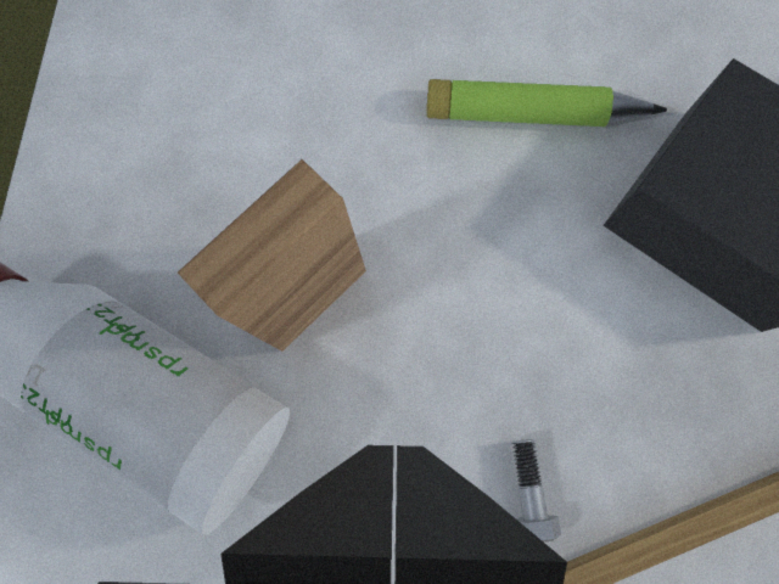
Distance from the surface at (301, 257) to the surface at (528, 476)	13 cm
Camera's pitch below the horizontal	77 degrees
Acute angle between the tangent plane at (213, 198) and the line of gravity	90 degrees
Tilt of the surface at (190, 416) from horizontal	20 degrees
